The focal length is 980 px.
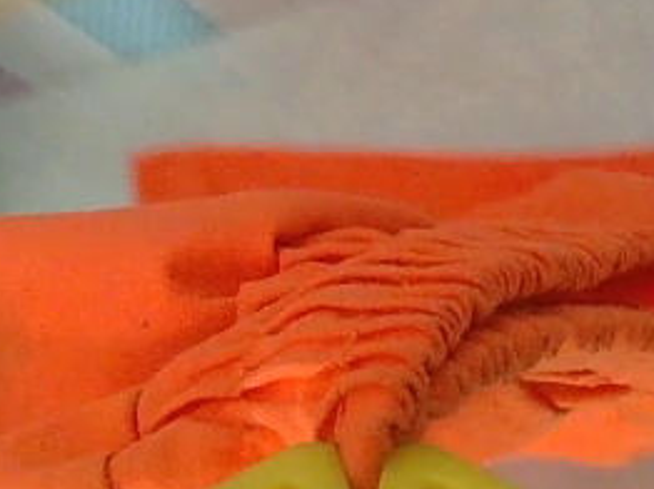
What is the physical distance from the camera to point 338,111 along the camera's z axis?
56.5 centimetres

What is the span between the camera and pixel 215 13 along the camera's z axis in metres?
0.625

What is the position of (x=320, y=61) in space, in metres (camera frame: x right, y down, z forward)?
(-0.004, -0.111, 0.585)

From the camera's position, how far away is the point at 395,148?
1.747ft

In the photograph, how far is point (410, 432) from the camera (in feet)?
0.309

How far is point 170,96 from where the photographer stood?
64.9cm

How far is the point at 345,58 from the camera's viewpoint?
57.5 centimetres

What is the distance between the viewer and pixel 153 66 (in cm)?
66.9

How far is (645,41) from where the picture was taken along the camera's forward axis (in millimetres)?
472

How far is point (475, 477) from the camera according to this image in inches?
3.35
